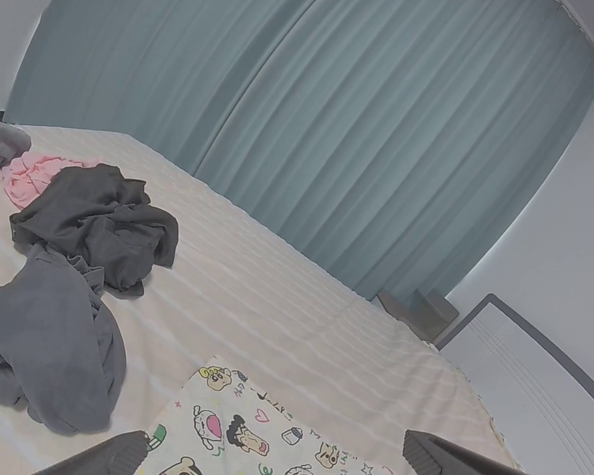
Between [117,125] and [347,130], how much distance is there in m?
1.343

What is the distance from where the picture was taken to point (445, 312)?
4.740ft

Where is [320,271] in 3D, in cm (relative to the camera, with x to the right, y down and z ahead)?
(10.4, 14.6, 119.2)

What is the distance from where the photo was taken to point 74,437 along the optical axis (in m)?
0.152

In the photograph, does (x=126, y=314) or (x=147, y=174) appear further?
(x=147, y=174)

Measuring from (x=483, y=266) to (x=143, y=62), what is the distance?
232.4 centimetres

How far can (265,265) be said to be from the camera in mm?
829

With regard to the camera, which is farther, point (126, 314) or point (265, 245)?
point (265, 245)

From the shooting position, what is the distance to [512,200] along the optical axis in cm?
150.0

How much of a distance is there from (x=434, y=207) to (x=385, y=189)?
317 millimetres

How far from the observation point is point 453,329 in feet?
4.391

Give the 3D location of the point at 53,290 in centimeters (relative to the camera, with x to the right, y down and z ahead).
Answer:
(-22.5, 3.7, 19.4)

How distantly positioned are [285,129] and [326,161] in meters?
0.270

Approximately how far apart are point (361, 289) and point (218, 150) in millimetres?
1166

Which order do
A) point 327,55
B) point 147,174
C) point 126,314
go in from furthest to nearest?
point 327,55
point 147,174
point 126,314

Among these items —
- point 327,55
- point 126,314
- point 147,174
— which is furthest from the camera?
point 327,55

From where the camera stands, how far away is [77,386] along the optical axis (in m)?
0.163

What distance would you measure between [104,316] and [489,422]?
1013 mm

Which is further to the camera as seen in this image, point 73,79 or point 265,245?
point 73,79

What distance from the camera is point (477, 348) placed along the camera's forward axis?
1114mm

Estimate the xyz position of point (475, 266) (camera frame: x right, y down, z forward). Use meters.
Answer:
(1.127, 0.135, 1.569)

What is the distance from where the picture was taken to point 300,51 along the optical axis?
4.395ft

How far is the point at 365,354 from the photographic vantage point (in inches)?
28.40
